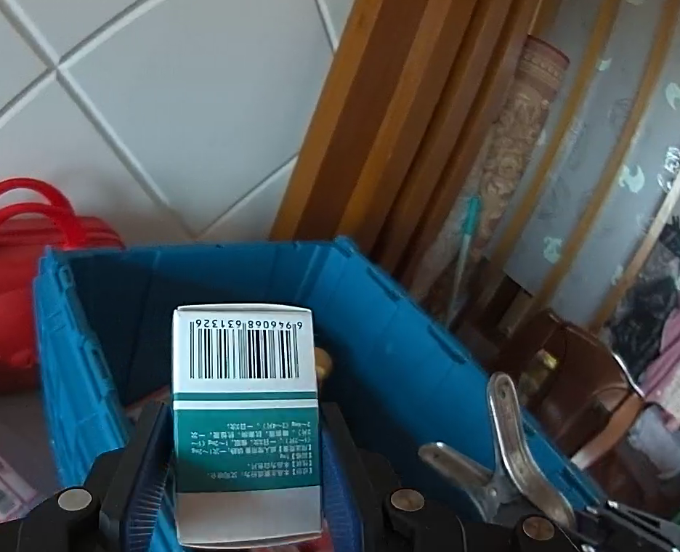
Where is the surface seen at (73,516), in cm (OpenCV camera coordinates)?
(-4.6, 4.3, 6.1)

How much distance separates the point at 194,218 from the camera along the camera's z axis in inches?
30.68

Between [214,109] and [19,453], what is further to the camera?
[214,109]

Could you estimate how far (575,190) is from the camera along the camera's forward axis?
1.344m

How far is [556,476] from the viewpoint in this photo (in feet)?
1.361

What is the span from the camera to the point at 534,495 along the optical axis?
0.607 feet

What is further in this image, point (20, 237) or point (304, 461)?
point (20, 237)

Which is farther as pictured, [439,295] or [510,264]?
[510,264]

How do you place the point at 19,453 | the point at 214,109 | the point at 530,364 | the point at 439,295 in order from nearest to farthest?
the point at 19,453
the point at 214,109
the point at 530,364
the point at 439,295

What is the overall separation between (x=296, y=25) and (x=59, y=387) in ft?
2.194

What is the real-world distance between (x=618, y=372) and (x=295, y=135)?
1.036 m

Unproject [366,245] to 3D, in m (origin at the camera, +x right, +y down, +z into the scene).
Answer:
(0.056, -0.063, 0.943)

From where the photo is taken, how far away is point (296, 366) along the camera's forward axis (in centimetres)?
10.7

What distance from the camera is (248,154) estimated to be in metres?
0.784

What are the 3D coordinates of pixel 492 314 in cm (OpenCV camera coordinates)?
(62.2, 14.4, 173.5)

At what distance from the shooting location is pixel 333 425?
0.104 metres

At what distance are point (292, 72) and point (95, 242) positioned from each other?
1.502ft

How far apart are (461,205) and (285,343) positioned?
3.729 feet

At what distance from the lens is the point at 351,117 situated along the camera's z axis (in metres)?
0.739

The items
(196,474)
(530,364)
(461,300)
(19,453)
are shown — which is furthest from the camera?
(461,300)

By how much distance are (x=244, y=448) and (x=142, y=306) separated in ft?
1.384

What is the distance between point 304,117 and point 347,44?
0.610ft

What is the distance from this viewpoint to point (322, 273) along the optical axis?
64.5 centimetres
